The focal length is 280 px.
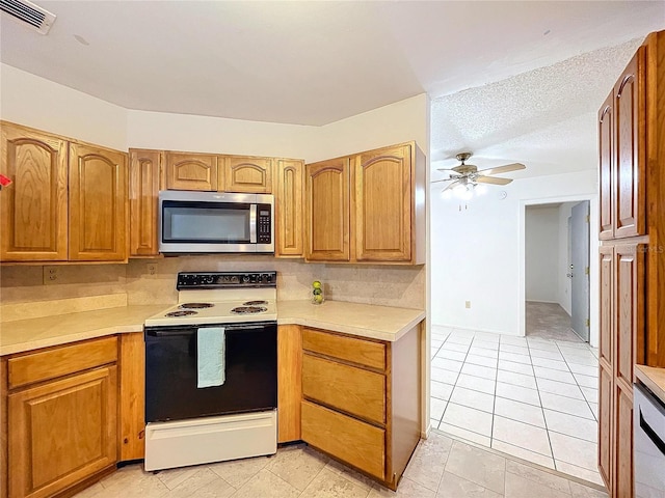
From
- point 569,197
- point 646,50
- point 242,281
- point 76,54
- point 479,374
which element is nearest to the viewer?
point 646,50

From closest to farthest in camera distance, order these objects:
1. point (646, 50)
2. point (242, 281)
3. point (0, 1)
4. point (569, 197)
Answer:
point (646, 50), point (0, 1), point (242, 281), point (569, 197)

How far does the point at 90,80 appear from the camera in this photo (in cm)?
187

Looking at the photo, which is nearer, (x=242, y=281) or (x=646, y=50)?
(x=646, y=50)

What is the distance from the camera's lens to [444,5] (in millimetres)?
1269

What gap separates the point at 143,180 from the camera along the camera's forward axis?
2059 millimetres

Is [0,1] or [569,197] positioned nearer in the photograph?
[0,1]

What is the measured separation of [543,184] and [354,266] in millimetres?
3530

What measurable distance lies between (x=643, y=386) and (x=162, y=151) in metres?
2.90

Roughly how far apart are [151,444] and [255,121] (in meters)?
2.46

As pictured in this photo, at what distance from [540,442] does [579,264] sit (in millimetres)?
3550

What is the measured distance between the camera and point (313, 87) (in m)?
1.96

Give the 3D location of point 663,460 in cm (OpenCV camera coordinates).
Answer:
(102, 65, 86)

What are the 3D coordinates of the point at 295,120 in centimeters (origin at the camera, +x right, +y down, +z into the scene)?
(-33, -113, 246)

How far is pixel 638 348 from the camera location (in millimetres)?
1083

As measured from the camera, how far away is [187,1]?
1.26 metres

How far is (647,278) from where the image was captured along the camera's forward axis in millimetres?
1063

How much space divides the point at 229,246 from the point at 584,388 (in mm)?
3544

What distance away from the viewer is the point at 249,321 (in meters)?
1.78

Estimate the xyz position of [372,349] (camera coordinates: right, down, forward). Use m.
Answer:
(0.22, 0.55, 1.53)

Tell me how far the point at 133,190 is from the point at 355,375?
2010mm

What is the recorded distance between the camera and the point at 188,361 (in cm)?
170

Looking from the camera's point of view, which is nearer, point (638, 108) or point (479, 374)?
point (638, 108)
